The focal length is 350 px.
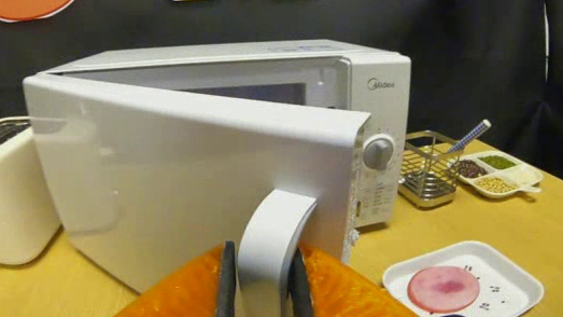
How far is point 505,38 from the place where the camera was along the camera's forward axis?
0.738 metres

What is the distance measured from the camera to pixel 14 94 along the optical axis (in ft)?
1.791

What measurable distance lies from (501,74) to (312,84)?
2.396 feet

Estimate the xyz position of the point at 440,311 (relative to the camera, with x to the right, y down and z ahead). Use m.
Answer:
(0.158, 0.184, 0.293)

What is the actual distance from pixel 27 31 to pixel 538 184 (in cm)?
102.8

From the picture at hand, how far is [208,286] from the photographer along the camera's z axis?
0.115 meters

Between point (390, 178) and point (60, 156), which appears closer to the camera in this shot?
point (60, 156)

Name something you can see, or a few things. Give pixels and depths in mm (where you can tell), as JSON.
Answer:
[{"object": "wire rack", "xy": [430, 170]}, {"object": "white microwave", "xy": [273, 93]}, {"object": "door handle", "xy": [269, 265], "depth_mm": 129}, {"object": "white tray", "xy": [500, 271], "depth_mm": 323}, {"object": "sectioned dish", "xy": [500, 174], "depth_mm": 517}]

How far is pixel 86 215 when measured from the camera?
26.8 cm

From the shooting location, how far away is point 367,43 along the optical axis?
0.735 meters

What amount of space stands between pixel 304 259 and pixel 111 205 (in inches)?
6.45

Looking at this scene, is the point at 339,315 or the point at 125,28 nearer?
the point at 339,315

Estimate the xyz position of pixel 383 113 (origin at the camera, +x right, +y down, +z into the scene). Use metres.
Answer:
(0.112, -0.052, 0.360)

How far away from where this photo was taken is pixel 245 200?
15.9 cm

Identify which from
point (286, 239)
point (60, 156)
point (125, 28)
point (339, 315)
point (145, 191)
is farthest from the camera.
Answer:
point (125, 28)

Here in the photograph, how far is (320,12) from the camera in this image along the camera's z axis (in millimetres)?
690

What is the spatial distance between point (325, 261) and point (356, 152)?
0.167 ft

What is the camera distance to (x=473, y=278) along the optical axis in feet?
1.063
